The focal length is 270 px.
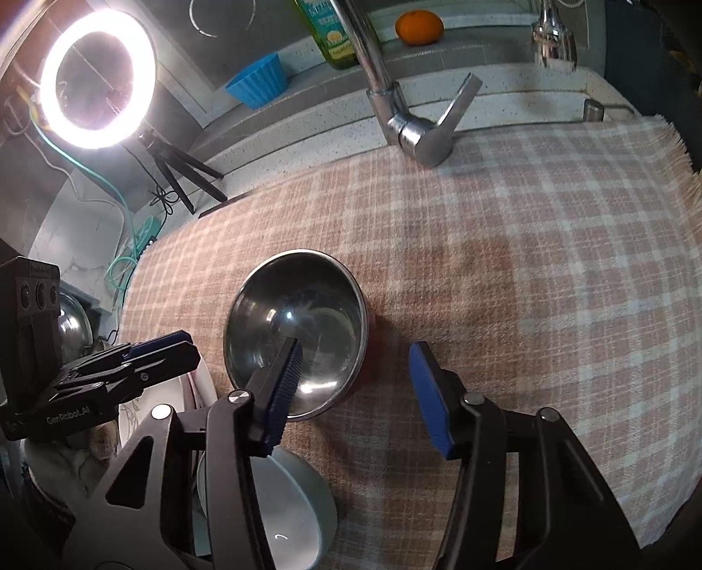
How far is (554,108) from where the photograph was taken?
24.3 cm

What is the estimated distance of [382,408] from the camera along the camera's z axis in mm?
171

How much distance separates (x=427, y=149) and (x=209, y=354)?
11.80 inches

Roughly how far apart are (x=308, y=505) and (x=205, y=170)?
1.805 feet

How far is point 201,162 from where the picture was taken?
438mm

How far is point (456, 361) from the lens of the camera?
0.542 ft

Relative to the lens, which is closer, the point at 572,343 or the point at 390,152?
the point at 572,343

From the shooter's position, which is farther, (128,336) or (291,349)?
(128,336)

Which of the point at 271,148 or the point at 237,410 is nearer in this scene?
the point at 237,410

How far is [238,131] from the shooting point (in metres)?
0.41

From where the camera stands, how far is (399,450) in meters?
0.15

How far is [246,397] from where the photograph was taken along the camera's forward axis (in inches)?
2.84

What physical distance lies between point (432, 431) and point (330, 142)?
409mm

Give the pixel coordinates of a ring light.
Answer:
[99,79]

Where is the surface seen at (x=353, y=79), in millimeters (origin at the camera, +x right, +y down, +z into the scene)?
(2, -296, 326)

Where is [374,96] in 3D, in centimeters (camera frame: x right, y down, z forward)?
(2.1, -17.8, 22.3)

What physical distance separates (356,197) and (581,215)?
0.699ft

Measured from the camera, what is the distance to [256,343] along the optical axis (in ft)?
0.62
